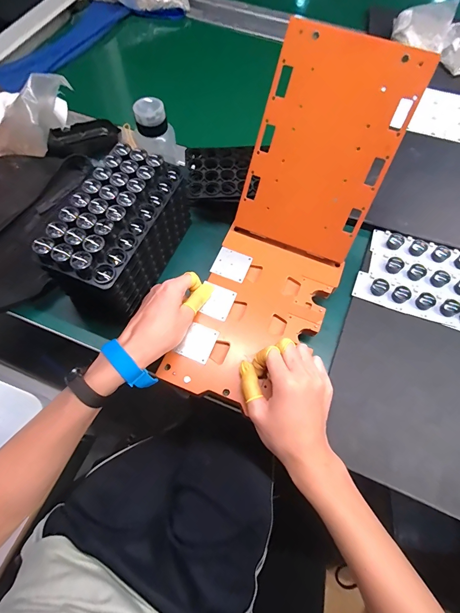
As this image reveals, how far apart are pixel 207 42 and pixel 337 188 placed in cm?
67.4

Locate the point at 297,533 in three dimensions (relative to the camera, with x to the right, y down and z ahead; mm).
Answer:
(140, 471, 657)

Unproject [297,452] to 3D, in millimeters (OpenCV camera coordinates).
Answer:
(68, 146, 318)

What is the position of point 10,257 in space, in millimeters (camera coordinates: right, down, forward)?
(-317, -71, 457)

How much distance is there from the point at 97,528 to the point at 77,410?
0.24m

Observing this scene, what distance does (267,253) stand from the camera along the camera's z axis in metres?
0.45

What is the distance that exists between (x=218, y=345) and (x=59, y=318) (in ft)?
0.76

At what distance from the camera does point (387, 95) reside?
343 millimetres

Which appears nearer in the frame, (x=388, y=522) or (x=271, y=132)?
(x=271, y=132)

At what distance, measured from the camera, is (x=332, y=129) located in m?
0.37

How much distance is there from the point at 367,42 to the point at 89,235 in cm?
36.0

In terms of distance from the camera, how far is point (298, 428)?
32.1 cm

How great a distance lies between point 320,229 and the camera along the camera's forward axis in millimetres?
419

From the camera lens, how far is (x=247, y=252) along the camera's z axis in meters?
0.45

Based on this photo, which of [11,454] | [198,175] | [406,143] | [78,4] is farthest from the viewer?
[78,4]

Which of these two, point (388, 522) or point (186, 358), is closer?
point (186, 358)

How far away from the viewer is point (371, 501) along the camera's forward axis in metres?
0.84

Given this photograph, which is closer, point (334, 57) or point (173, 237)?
point (334, 57)

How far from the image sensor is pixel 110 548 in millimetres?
431

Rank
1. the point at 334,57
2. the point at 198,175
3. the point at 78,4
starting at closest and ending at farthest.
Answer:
1. the point at 334,57
2. the point at 198,175
3. the point at 78,4

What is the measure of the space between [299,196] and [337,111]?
0.331 feet

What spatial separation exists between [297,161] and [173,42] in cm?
67.1

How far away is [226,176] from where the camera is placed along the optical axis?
47.2cm
